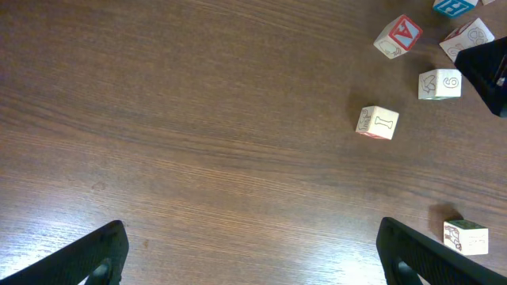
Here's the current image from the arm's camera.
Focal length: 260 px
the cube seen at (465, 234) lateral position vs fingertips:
247 mm to the right.
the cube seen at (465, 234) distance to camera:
297 mm.
